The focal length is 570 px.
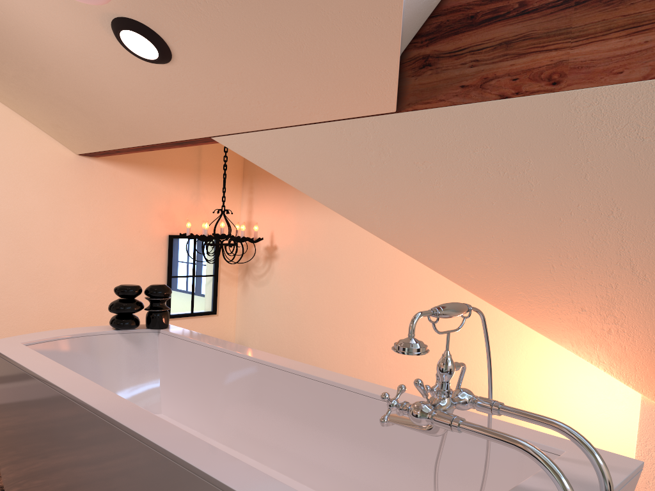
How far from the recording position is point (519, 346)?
3031 mm

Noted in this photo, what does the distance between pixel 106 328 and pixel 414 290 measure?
180 centimetres

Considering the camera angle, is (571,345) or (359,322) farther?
(359,322)

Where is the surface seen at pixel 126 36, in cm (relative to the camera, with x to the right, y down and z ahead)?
(-74, -86, 210)

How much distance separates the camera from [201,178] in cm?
439

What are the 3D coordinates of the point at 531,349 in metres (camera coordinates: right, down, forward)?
(1.08, 0.43, 2.98)

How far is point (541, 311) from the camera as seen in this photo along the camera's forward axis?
211cm

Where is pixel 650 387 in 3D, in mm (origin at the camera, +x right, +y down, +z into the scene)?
(1163, 429, 2042)

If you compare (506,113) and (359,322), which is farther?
(359,322)

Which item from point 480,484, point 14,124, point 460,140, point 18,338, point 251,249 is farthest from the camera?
point 251,249

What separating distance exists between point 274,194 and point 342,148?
2.28m

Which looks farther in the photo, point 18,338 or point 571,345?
point 18,338

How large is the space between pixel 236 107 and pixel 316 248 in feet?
6.12

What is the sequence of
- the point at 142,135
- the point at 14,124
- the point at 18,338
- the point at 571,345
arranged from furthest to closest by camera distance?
the point at 14,124 → the point at 142,135 → the point at 18,338 → the point at 571,345

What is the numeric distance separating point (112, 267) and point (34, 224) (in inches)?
23.0

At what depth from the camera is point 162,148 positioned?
312 centimetres

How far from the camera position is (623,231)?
168 cm

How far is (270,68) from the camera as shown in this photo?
1.98 meters

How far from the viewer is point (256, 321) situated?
4.57m

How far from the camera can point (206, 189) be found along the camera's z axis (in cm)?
443

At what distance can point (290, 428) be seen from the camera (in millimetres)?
2014

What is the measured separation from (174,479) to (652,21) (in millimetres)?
1557

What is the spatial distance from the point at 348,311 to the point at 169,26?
2316 mm
